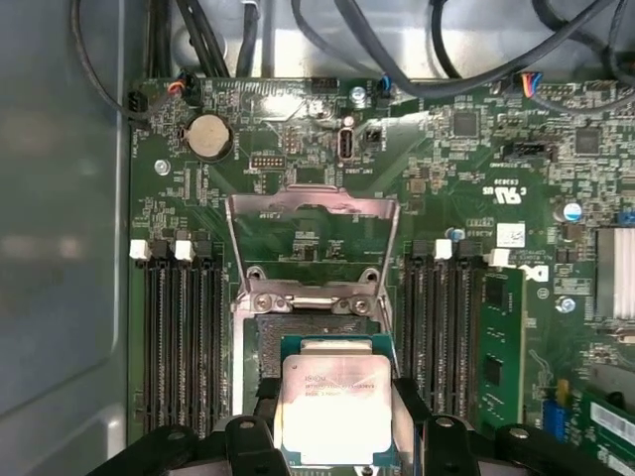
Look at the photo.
**Question:** Tell me the distance between the spot at (294, 383) and the spot at (40, 424). Use centimeters.
**Answer:** 9.1 cm

**Question:** What's the depth of the cpu cover seen at (316, 198) in this frame? Use centimeters.
**Answer:** 18.9 cm

**Question:** Camera-to-spot at (294, 383) range? Use centimeters.
**Answer:** 15.5 cm

**Question:** the spot at (40, 424) vs the spot at (610, 281), which is further away
**Answer:** The spot at (610, 281)

**Question:** How far away does the spot at (442, 115) sit from the point where this was shot? Use centimeters.
**Answer:** 18.8 cm

**Question:** Need depth of the spot at (398, 390) from the camera. Use centimeters.
**Answer:** 14.2 cm

**Question:** How far is the cpu cover seen at (316, 198) to the spot at (120, 343)? Use centimeters.
**Answer:** 11.7 cm

**Question:** Depth estimate for the spot at (120, 343), please. Use centimeters.
**Answer:** 18.8 cm

